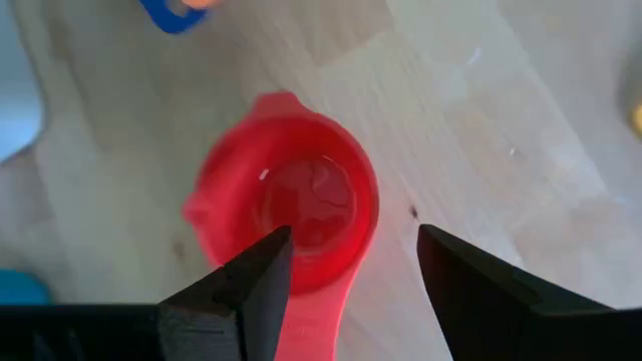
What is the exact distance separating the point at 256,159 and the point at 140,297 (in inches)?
4.61

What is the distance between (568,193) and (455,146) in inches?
2.12

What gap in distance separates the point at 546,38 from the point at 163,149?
0.214 metres

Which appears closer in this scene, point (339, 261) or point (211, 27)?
point (339, 261)

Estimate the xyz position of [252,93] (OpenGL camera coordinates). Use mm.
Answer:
(-40, 51, -185)

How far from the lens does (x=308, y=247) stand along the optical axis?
15.6 centimetres

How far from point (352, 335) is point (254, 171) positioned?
9.5cm

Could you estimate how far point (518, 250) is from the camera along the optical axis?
0.151 m

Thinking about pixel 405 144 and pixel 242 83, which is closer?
pixel 405 144

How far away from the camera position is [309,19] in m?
0.182

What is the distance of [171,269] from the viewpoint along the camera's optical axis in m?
0.186

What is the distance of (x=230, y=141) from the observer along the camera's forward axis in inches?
5.40

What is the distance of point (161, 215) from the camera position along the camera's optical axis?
19.0 cm

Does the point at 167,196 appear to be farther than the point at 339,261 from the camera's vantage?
Yes

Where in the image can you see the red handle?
(325, 300)

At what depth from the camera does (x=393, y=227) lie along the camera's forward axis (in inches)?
6.43

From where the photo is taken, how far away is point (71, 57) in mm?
213

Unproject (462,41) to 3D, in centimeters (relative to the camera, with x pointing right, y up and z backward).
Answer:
(7.2, 7.2, -16.4)
